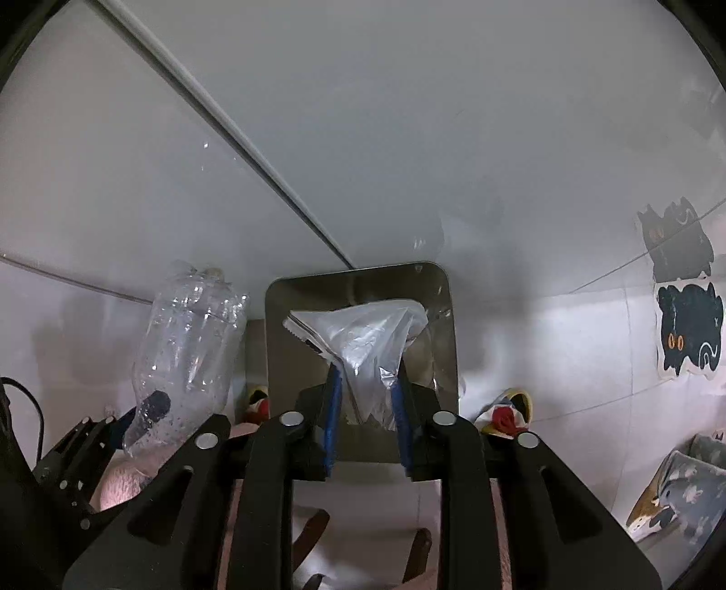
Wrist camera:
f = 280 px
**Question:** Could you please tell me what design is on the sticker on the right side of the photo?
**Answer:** It shows a black cat with orange eyes and a pale curl on its body.

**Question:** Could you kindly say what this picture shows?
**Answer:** It shows a two-fingered black gripper holding a crumpled, shiny plastic item above a dark square object, with a clear plastic bottle on the left and pale glossy surfaces around.

**Question:** Report the depth value at the point at pixel column 436, row 318. Answer in centimeters. Just the number.
**Answer:** 25.1

**Question:** How far from the camera would you say pixel column 444, row 194 is, in centimeters? Just the number.
**Answer:** 14.3

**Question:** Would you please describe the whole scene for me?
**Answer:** A black gripper with blue-edged fingers reaches in from the bottom of the view, holding a crumpled, silvery piece of plastic over a dark square object with rounded corners. A clear plastic bottle is on the left, and a black cat sticker is on the right. Around them are glossy pale surfaces and light tiles, with parts of a person's feet and patterned fabric near the lower edge.

